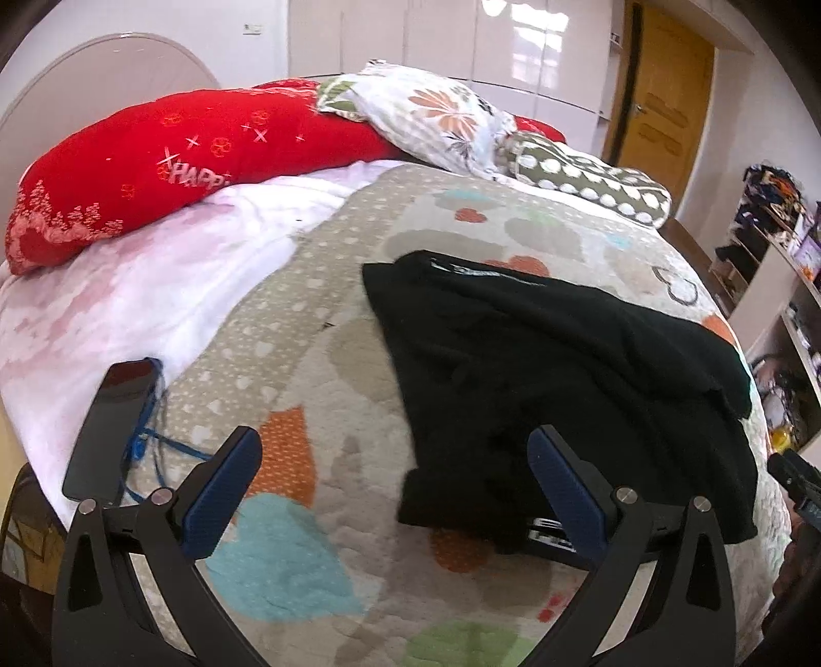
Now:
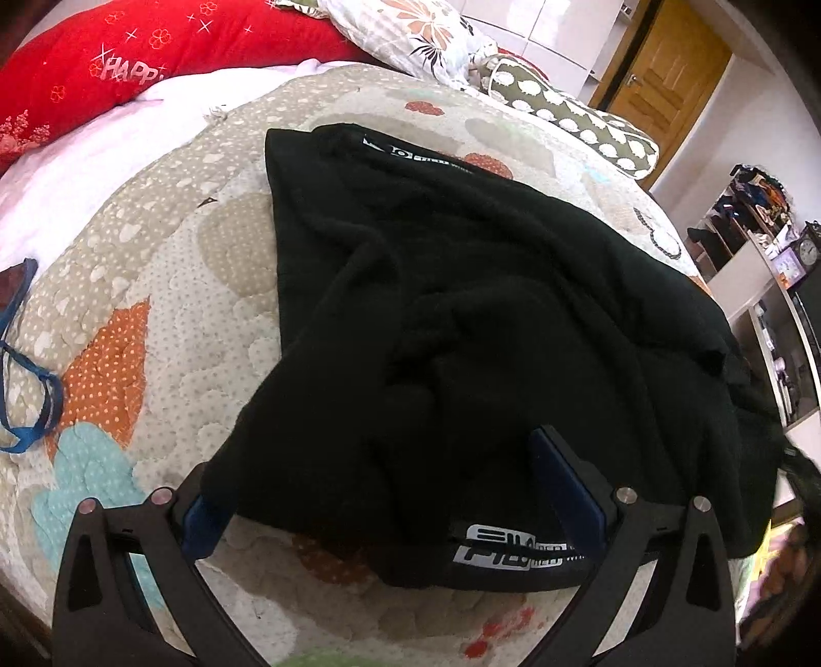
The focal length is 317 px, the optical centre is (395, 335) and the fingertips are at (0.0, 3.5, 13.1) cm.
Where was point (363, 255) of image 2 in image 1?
[460, 372]
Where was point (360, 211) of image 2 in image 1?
[448, 338]
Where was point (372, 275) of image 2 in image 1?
[467, 385]
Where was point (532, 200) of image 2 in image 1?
[564, 299]
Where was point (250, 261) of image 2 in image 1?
[376, 376]
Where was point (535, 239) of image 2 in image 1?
[568, 335]
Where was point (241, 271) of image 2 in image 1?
[371, 384]
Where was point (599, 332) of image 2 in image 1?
[620, 397]
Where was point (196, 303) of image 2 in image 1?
[343, 408]
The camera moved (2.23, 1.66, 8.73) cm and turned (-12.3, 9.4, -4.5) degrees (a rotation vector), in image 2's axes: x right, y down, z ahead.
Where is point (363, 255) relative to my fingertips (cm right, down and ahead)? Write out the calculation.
In image 1: (460, 372)
Lens distortion: too large to triangulate
Depth: about 15.1 cm
Right of the camera = (x - centre x) * depth / focal length = (363 - 395) * 15.1 / 317 = -1.5 cm
Down from the camera = (y - centre y) * depth / focal length = (255 - 335) * 15.1 / 317 = -3.8 cm
From the fingertips = (right, down, depth) - fingertips = (-1.5, -3.8, 15.1) - (0.0, 3.5, 13.1) = (-1.5, -7.3, 2.0) cm
Between the fingers? no
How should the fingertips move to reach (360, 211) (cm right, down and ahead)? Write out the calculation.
In image 1: (448, 338)
Lens distortion: too large to triangulate
Depth: about 17.5 cm
Right of the camera: about -2.0 cm
Down from the camera: about -7.3 cm
From the fingertips = (right, down, depth) - fingertips = (-2.0, -7.3, 17.5) - (0.0, 3.5, 13.1) = (-2.0, -10.8, 4.4) cm
Between the fingers? no
